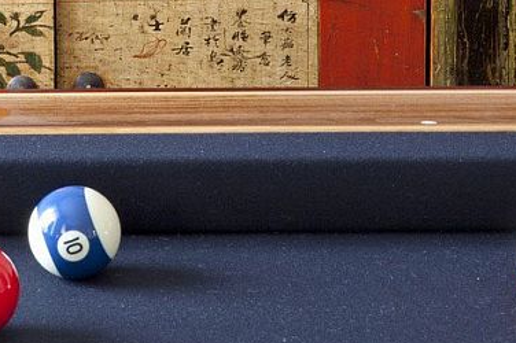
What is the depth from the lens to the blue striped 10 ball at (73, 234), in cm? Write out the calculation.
Edge pixels: (73, 186), (73, 282)
Actual span parallel to the image plane ≈ 5.9 cm
Span in the image = 282 − 186 = 96 px
Focal length ≈ 4770 px
Distance from the camera = focal length × actual span ÷ span in the image = 4770 × 5.9 ÷ 96 = 293.2 cm
